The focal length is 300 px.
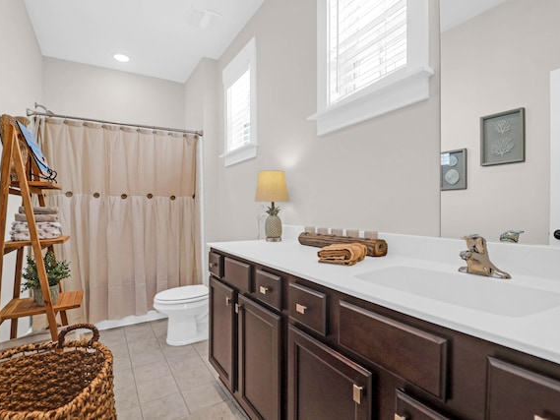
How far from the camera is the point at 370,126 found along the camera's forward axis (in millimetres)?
1509

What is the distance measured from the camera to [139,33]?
9.04 feet

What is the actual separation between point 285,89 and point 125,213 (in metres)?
1.95

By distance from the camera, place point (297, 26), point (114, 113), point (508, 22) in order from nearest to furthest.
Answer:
point (508, 22), point (297, 26), point (114, 113)

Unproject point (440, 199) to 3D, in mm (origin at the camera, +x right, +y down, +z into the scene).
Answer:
(648, -44, 1214)

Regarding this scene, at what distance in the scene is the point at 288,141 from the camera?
2128 millimetres

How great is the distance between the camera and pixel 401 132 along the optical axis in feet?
4.47

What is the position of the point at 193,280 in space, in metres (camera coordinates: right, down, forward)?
(-0.93, 0.76, 3.20)

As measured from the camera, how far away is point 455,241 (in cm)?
116

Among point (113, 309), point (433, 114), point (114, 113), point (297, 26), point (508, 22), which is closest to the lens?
point (508, 22)

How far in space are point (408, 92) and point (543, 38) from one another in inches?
17.7

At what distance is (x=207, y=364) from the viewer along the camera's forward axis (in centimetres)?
217

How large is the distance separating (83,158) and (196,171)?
3.45 feet

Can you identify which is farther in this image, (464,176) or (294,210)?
(294,210)

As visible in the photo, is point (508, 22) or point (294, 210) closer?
point (508, 22)

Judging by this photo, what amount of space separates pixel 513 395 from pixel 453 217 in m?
0.77

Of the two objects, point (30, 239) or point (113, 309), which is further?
point (113, 309)

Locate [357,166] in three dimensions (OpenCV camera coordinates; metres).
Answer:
(0.41, -0.23, 1.59)

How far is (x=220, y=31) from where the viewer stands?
2.74m

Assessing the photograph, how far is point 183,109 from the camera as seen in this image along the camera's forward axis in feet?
12.6

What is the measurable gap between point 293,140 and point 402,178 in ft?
3.00

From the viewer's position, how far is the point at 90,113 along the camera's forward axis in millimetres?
3324

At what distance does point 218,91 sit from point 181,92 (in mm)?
929
